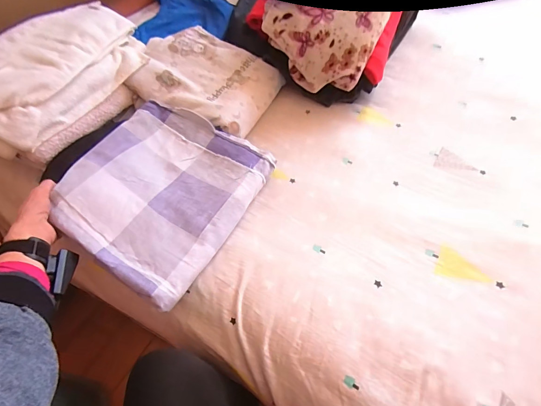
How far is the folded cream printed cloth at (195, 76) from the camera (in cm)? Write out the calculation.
Edge pixels: (145, 46), (265, 110)
True span ≈ 29.0 cm
Span in the image = √((265 − 145)² + (110 − 46)²) = 136 px
Focal length ≈ 330 px
Distance = focal length × true span ÷ span in the image = 330 × 29.0 ÷ 136 = 70.4 cm
